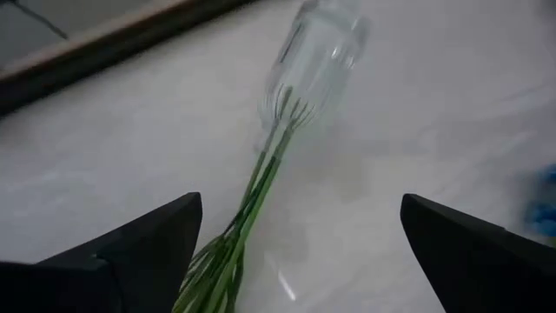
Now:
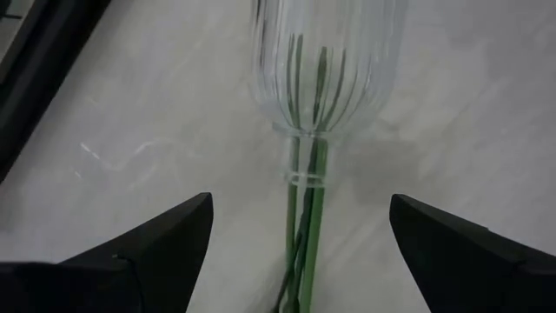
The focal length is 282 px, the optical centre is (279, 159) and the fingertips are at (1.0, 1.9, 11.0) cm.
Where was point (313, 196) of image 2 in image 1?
[271, 167]
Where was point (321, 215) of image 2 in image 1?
[272, 181]
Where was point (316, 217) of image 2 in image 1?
[268, 181]
